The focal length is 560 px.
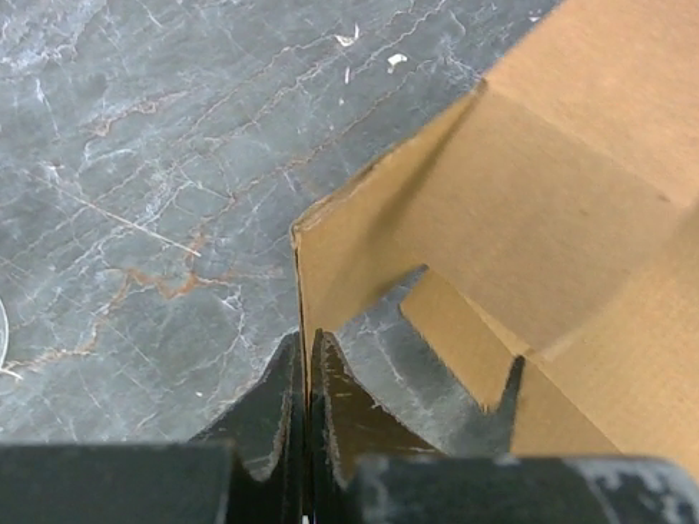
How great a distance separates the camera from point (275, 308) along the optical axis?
22.8 centimetres

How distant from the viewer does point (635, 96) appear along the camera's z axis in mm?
129

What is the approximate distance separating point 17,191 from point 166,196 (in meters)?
0.068

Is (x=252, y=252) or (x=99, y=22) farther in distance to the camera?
(x=99, y=22)

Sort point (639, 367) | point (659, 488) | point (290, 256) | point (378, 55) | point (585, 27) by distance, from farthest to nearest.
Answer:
point (378, 55), point (290, 256), point (639, 367), point (585, 27), point (659, 488)

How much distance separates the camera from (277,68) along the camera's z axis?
0.253m

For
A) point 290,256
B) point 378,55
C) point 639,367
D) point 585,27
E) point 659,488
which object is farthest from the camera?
point 378,55

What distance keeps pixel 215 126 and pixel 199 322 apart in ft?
0.286

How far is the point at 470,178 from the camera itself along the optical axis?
14.3 cm

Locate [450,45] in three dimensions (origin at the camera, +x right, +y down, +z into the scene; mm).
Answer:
(45, -97, 255)

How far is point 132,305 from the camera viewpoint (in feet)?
0.750

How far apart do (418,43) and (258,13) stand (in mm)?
75

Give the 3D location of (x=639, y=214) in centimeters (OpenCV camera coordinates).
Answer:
(6.3, -1.0, 12.5)

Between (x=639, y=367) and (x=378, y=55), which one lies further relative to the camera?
(x=378, y=55)

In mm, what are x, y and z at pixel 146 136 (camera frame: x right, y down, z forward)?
(-90, -56, 246)

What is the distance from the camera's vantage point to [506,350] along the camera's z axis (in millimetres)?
216

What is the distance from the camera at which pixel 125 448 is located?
0.033 metres

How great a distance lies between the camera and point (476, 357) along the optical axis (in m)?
0.215

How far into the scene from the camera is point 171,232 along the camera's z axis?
0.236 meters

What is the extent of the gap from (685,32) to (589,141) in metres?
0.036

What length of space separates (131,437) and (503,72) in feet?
0.612

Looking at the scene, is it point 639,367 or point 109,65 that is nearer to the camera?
point 639,367

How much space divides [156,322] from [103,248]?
41mm
